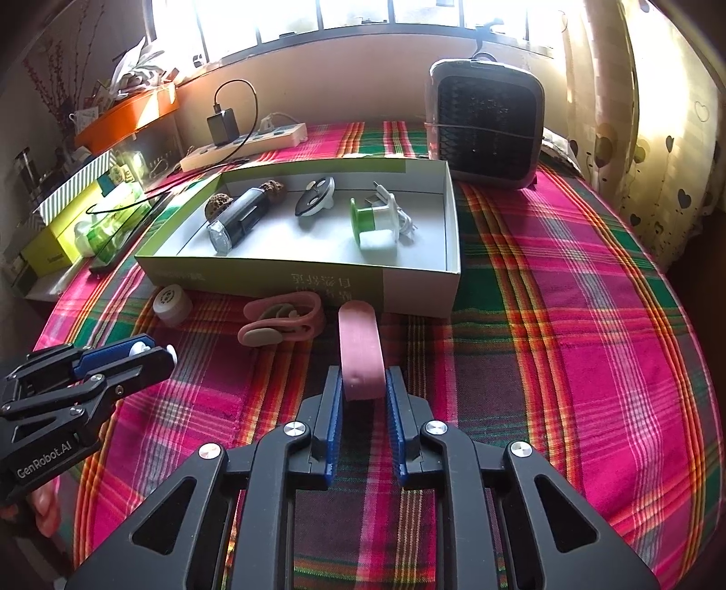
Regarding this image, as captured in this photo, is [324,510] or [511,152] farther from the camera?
[511,152]

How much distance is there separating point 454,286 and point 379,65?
0.524 metres

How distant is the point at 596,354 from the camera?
0.123 meters

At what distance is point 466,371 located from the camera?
13.1 cm

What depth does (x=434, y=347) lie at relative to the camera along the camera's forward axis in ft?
0.465

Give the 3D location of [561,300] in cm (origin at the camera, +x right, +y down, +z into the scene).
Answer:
(13.4, -0.3, 15.2)

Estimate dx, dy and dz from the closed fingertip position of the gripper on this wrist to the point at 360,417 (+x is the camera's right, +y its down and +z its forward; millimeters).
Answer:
(-2, 16, -7)

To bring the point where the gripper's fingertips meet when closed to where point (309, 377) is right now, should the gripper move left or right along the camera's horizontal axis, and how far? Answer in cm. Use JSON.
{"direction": "left", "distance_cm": 2.7}

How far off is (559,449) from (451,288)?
0.100 m

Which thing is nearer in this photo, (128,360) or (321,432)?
(321,432)

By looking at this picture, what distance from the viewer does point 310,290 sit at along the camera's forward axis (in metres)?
0.154

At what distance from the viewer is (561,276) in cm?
16.4

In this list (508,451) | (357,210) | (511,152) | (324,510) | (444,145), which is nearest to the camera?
(508,451)

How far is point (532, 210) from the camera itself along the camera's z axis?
0.730ft

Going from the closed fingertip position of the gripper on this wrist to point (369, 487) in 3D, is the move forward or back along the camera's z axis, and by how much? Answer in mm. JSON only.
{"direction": "back", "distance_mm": 29}

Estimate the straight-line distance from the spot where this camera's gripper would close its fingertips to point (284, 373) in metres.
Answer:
0.042

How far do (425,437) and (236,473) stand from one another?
56mm

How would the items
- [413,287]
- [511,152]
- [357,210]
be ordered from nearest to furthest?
[413,287] → [357,210] → [511,152]

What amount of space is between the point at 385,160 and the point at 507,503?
0.249 m

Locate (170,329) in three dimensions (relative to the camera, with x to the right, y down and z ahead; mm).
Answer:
(-137, 18, 166)

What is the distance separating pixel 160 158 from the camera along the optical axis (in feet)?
1.486

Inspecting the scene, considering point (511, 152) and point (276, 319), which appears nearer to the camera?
point (276, 319)

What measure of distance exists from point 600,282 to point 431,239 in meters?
0.143

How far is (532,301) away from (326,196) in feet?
0.561

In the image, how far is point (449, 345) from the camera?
0.141m

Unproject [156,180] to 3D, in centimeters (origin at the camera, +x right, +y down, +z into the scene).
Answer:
(-45.5, -27.6, 45.3)

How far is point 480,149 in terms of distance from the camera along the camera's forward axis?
0.712ft
